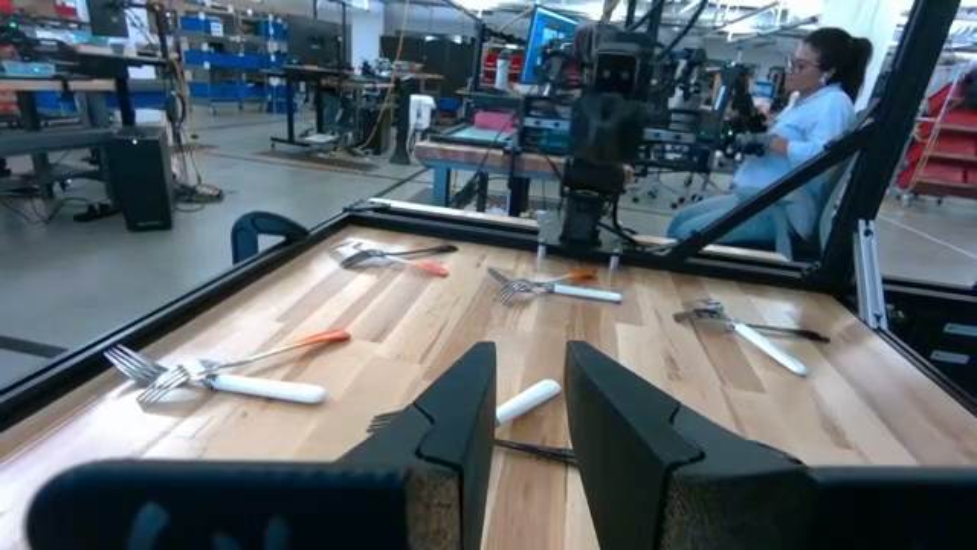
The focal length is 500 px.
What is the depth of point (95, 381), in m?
0.371
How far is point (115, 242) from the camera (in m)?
2.854
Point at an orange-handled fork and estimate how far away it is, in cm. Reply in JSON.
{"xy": [324, 336], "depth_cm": 45.5}
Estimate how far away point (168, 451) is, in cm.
31.5
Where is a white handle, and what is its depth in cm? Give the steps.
Location: (283, 390)
Endpoints: (205, 380), (324, 395)
Span in pixels = √((324 - 205)² + (395 - 380)²) = 120 px
Actual span ≈ 9.6 cm
Distance from the camera = focal length · actual span / span in pixels = 500 · 9.6 / 120 = 40.0 cm
